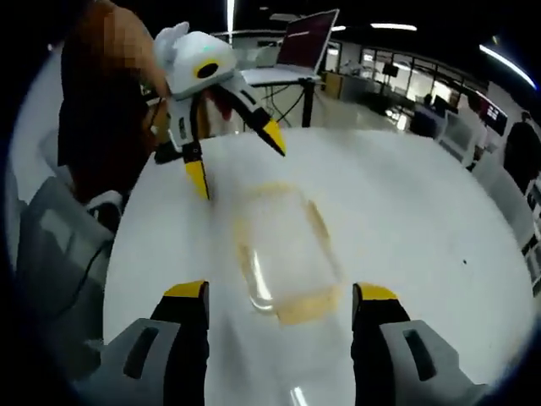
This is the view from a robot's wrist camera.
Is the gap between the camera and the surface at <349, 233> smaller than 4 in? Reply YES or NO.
NO
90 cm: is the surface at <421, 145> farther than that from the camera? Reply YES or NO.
NO
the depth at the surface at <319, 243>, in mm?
~222 mm
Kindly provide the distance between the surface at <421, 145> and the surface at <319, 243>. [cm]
~67.1 cm
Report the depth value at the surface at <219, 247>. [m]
~0.213 m
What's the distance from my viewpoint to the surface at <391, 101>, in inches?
~137.1 in
